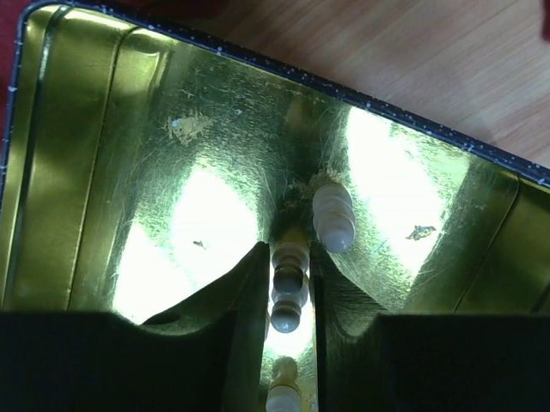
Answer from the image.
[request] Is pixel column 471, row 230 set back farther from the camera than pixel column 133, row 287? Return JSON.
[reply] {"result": false}
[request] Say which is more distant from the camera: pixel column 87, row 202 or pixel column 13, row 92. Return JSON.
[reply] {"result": "pixel column 87, row 202"}
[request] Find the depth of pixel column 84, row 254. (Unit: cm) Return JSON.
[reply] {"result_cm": 17.0}
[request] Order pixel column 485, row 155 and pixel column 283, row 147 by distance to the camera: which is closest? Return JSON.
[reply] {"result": "pixel column 485, row 155"}
